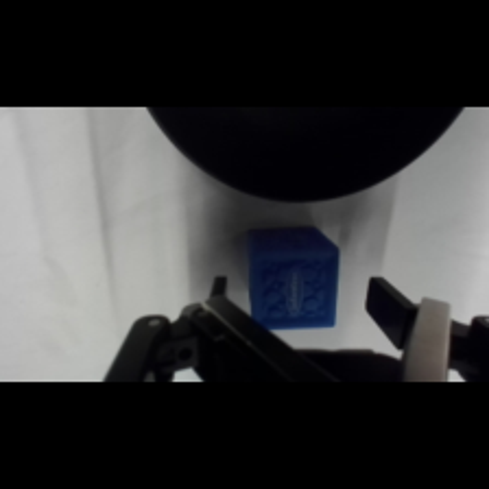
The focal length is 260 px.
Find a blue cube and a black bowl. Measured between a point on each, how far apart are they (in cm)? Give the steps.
Blue cube: at (293, 273), depth: about 16.5 cm
Black bowl: at (278, 153), depth: about 17.1 cm
Offset across the image: about 7.8 cm
Depth offset = 17.1 - 16.5 = 0.6 cm
Straight-line distance = sqrt(offset across the image^2 + depth offset^2) = sqrt(7.8^2 + 0.6^2) = 7.8 cm
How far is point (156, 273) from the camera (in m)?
0.214
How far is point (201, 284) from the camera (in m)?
0.217
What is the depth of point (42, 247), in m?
0.206
